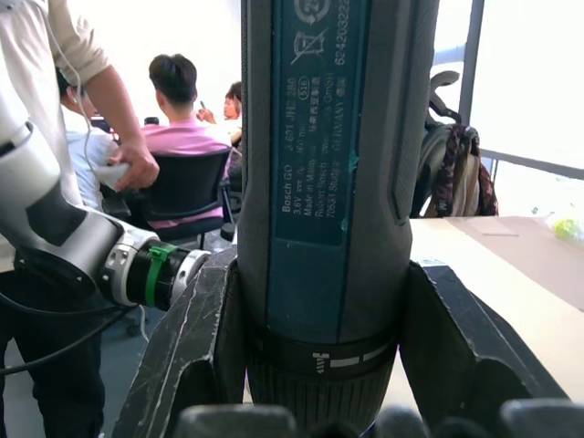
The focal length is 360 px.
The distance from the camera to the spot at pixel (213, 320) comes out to 6 centimetres.
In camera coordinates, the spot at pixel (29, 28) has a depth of 61 centimetres.
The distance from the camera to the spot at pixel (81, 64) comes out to 75 centimetres.
